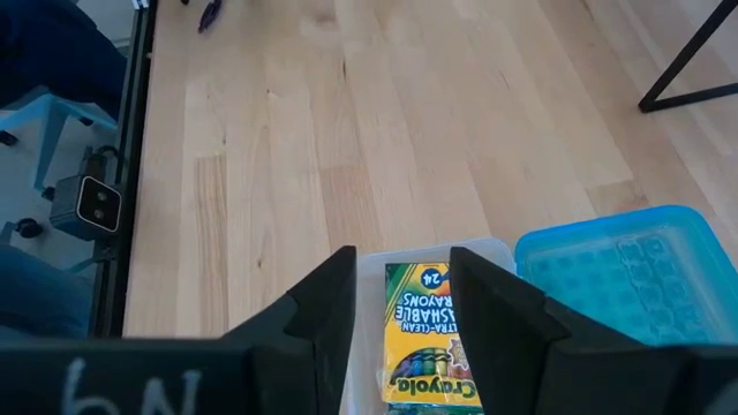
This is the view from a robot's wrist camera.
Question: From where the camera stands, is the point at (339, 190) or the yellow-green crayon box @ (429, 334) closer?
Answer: yellow-green crayon box @ (429, 334)

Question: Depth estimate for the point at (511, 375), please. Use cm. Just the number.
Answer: 7.1

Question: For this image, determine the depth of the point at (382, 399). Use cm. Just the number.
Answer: 27.3

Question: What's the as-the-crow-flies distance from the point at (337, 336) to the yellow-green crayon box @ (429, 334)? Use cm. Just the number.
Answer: 19.8

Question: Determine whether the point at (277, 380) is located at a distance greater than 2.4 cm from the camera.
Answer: yes

